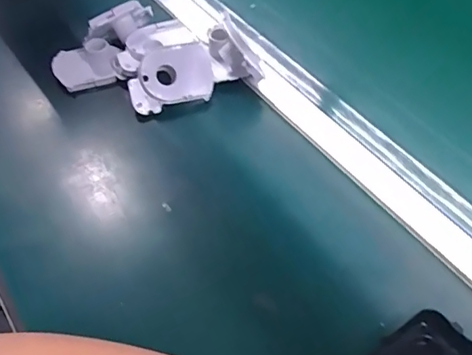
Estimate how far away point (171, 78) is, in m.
0.547
